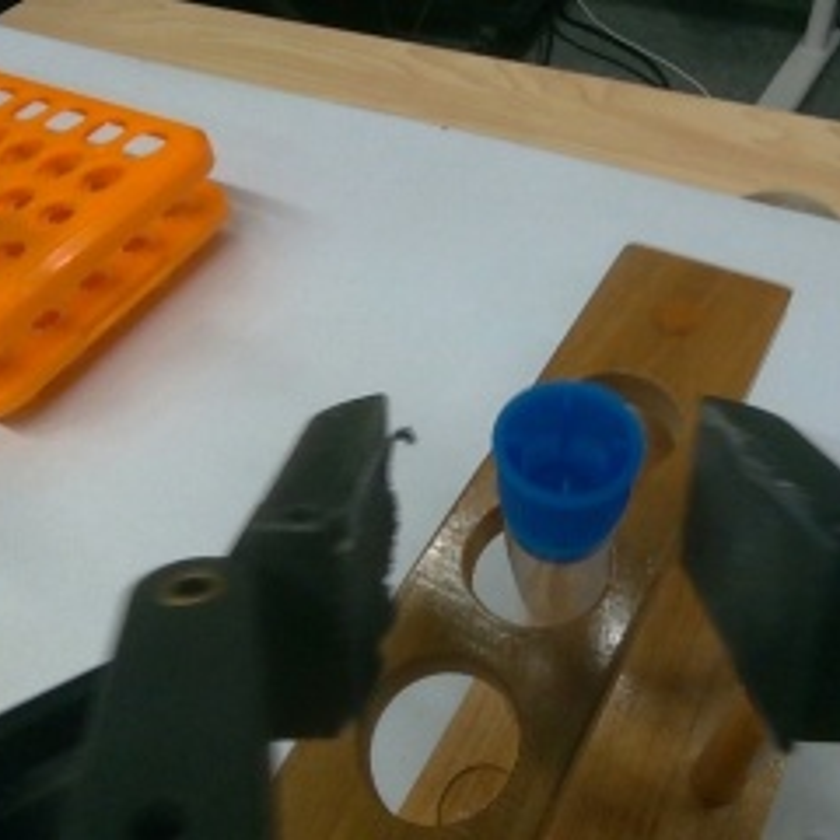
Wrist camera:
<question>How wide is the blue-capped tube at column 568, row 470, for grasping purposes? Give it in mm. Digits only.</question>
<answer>14</answer>
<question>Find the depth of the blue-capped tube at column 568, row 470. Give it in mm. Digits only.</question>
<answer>88</answer>
